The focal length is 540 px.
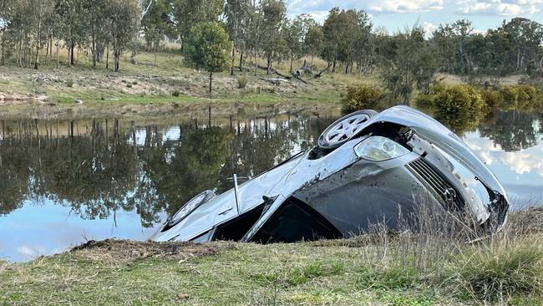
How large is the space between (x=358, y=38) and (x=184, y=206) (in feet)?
201

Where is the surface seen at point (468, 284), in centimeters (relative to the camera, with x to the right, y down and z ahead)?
(136, 91, 372)

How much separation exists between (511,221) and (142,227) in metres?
6.00

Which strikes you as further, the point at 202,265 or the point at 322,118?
the point at 322,118

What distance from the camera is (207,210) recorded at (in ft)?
24.3

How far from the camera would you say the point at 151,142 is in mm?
20172

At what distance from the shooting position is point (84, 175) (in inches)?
539

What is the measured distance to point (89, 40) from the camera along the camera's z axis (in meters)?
52.2

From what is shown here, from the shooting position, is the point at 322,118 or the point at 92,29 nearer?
the point at 322,118

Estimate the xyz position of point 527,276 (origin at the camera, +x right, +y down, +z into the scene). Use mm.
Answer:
(1745, 840, 3658)

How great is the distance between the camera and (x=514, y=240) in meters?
4.11

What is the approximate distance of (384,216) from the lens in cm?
550

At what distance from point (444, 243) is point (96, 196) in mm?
8750

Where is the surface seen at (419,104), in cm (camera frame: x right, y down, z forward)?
(1068, -352, 3869)

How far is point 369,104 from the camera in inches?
1502

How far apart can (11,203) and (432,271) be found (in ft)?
30.2

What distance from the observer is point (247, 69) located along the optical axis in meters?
60.4

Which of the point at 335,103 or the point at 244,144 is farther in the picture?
the point at 335,103

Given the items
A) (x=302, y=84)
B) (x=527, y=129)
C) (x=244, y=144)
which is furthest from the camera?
(x=302, y=84)

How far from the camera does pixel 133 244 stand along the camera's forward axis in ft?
18.6

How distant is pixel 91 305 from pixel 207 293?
76 centimetres

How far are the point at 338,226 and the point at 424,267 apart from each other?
7.11ft

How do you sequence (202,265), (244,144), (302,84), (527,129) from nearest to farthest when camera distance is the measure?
(202,265), (244,144), (527,129), (302,84)
